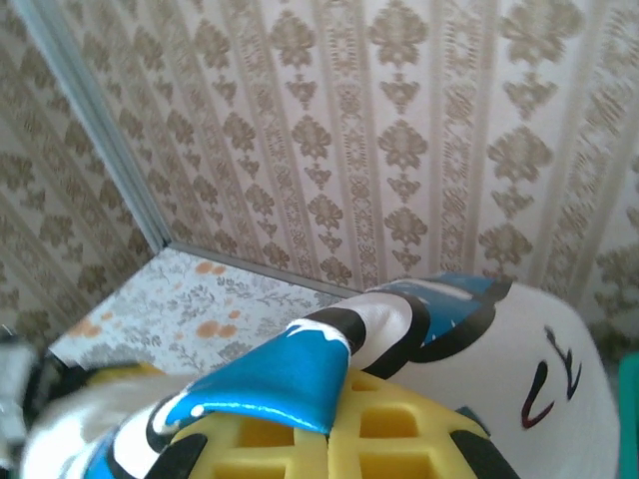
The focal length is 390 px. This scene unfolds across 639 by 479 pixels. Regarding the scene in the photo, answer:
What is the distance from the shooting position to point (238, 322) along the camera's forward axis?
2.342 feet

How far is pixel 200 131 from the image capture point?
2.267ft

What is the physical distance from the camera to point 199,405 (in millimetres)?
67

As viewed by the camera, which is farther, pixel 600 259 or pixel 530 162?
pixel 600 259

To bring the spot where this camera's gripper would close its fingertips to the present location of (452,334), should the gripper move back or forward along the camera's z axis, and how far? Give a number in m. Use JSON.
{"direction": "forward", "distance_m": 0.019}

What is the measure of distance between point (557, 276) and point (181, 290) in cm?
67.6

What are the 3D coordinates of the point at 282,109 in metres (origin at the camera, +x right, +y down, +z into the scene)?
(-0.060, -0.192, 0.574)

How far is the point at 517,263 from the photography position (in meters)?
0.538

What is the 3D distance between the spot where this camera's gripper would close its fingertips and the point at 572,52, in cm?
41.7

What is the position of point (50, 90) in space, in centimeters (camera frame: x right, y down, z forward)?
(-51.1, -28.0, 72.3)

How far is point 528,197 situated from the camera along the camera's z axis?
47.2 centimetres

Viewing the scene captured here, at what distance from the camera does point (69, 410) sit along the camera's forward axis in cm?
25.5

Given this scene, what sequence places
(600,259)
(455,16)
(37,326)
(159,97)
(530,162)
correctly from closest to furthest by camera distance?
(455,16), (530,162), (600,259), (159,97), (37,326)

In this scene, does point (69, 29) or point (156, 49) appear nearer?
point (156, 49)

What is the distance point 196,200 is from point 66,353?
38.1 centimetres

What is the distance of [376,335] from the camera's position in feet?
0.323

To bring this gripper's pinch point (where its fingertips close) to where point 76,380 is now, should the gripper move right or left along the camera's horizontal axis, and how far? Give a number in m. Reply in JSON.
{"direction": "left", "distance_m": 0.179}

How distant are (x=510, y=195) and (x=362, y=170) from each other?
201 millimetres

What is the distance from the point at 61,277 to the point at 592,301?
3.128 ft

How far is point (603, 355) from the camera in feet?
1.840

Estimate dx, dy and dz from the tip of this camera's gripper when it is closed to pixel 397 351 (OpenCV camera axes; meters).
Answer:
(0.018, -0.007, 0.007)

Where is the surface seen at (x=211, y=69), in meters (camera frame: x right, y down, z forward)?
(-0.170, -0.260, 0.593)

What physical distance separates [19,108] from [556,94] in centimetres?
83.7

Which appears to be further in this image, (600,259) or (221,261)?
(221,261)

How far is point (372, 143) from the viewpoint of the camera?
53.4 cm

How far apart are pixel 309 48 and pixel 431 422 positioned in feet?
1.670

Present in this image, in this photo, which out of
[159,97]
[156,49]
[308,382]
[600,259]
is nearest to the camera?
[308,382]
